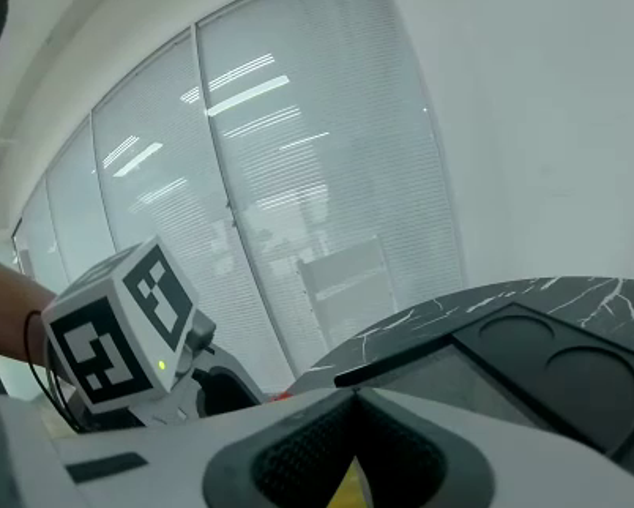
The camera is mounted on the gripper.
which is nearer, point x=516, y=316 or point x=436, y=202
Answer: point x=516, y=316
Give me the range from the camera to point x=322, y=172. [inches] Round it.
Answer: 45 inches
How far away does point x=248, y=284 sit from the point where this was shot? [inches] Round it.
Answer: 53 inches
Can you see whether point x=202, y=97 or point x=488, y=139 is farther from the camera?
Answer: point x=202, y=97
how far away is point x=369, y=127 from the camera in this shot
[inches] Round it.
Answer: 41 inches
